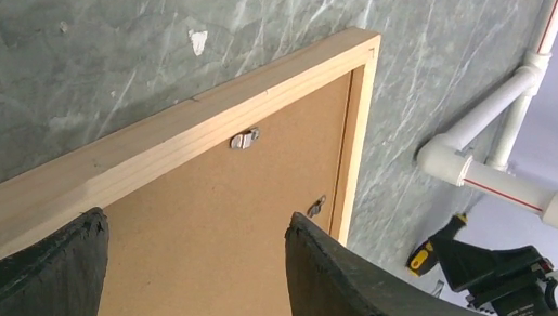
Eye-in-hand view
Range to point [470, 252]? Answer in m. 0.602
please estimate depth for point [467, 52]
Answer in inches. 20.3
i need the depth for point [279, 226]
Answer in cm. 29.9
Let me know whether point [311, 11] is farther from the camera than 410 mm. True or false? false
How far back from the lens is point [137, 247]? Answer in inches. 7.7
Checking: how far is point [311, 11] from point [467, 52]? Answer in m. 0.316
